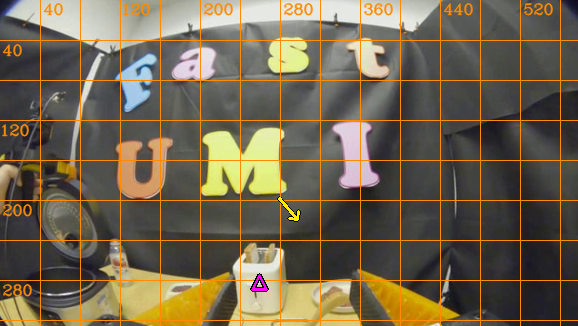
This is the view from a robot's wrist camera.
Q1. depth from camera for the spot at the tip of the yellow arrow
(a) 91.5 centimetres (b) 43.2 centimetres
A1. (a) 91.5 centimetres

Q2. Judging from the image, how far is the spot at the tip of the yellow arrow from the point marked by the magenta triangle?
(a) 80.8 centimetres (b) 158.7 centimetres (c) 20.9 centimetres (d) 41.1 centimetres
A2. (d) 41.1 centimetres

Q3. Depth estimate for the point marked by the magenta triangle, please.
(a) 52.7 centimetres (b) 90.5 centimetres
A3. (a) 52.7 centimetres

